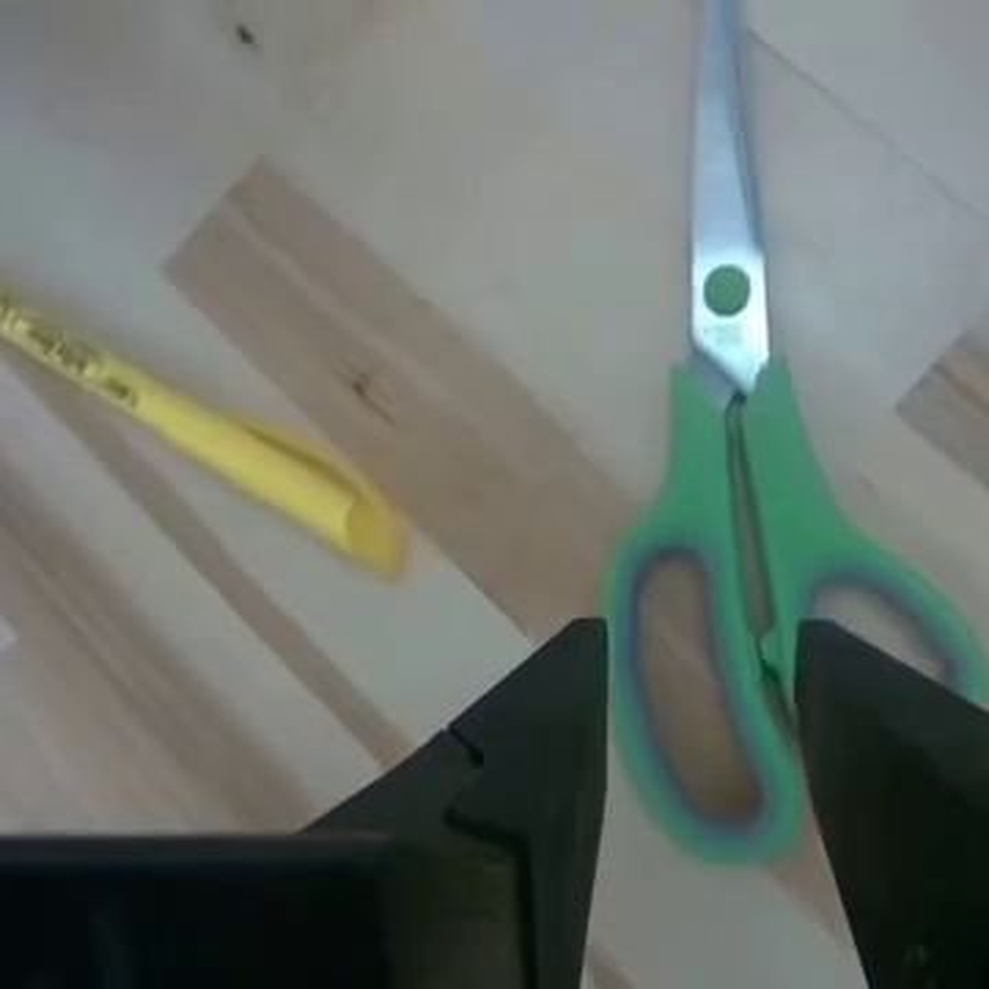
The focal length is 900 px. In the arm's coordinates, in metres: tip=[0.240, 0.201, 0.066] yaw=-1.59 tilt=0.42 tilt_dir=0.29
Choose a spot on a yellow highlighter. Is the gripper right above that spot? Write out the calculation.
Yellow highlighter: at (295, 476)
Going straight down, the gripper lands at: (717, 602)
Gap right in the image ≈ -0.094 m
Gap up in the image ≈ 0.026 m
Image right, in the arm's axes = (cos(yaw), sin(yaw)) = (cos(-1.59), sin(-1.59)) = (-0.019, -1.000)
Image up, in the arm's axes = (-sin(yaw), cos(yaw)) = (1.000, -0.019)
Move = gap right * image right + gap up * image up = -0.094 * (-0.019, -1.000) + 0.026 * (1.000, -0.019) = (0.028, 0.094) m
New position = tip + move = (0.240, 0.201) + (0.028, 0.094) = (0.268, 0.295) m
Distance to move = sqrt(0.028^2 + 0.094^2) = 0.098 m
Lined up (within 0.02 m)? 0.098 >= 0.02, so no
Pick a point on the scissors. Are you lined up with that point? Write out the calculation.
Scissors: at (789, 545)
Going straight down, the gripper lands at: (717, 602)
Gap right in the image ≈ 0.015 m
Gap up in the image ≈ 0.011 m
Image right, in the arm's axes = (cos(yaw), sin(yaw)) = (cos(-1.59), sin(-1.59)) = (-0.019, -1.000)
Image up, in the arm's axes = (-sin(yaw), cos(yaw)) = (1.000, -0.019)
Move = gap right * image right + gap up * image up = 0.015 * (-0.019, -1.000) + 0.011 * (1.000, -0.019) = (0.011, -0.015) m
New position = tip + move = (0.240, 0.201) + (0.011, -0.015) = (0.251, 0.186) m
Distance to move = sqrt(0.011^2 + (-0.015)^2) = 0.019 m
Lined up (within 0.02 m)? 0.019 < 0.02, so yes
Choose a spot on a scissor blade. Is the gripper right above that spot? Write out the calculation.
Scissor blade: at (729, 311)
Going straight down, the gripper lands at: (717, 602)
Gap right in the image ≈ 0.003 m
Gap up in the image ≈ 0.063 m
Image right, in the arm's axes = (cos(yaw), sin(yaw)) = (cos(-1.59), sin(-1.59)) = (-0.019, -1.000)
Image up, in the arm's axes = (-sin(yaw), cos(yaw)) = (1.000, -0.019)
Move = gap right * image right + gap up * image up = 0.003 * (-0.019, -1.000) + 0.063 * (1.000, -0.019) = (0.063, -0.004) m
New position = tip + move = (0.240, 0.201) + (0.063, -0.004) = (0.303, 0.197) m
Distance to move = sqrt(0.063^2 + (-0.004)^2) = 0.063 m
Lined up (within 0.02 m)? 0.063 >= 0.02, so no
